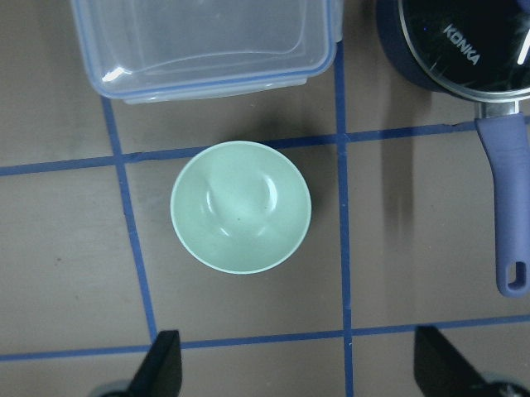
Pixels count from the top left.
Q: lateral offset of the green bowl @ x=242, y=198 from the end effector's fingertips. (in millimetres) 39 millimetres left
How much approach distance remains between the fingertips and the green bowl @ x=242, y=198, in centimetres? 26.2 centimetres
